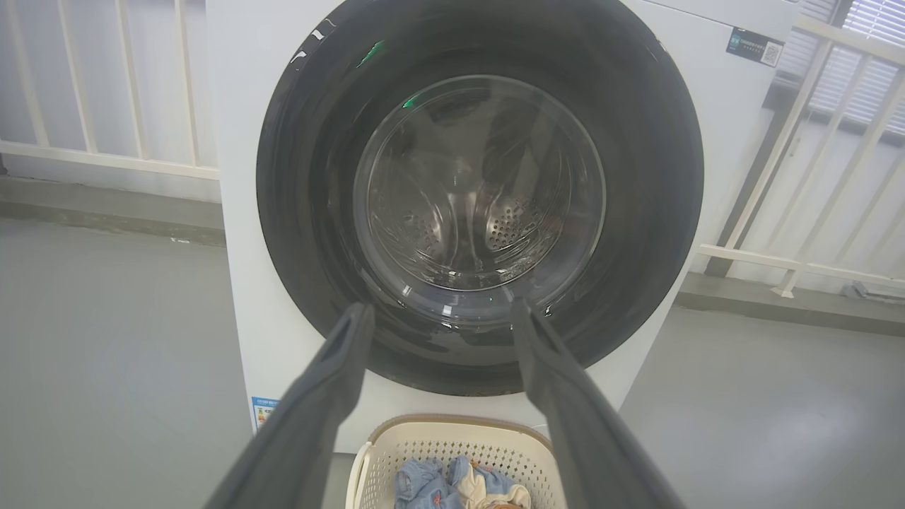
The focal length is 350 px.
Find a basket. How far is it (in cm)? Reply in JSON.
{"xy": [507, 446], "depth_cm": 53.1}
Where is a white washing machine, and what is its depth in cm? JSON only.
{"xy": [479, 147], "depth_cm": 39.9}
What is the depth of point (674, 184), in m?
0.35
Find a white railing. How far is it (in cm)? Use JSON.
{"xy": [124, 160], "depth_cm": 106.8}
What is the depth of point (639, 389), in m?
0.85
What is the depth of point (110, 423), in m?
0.56
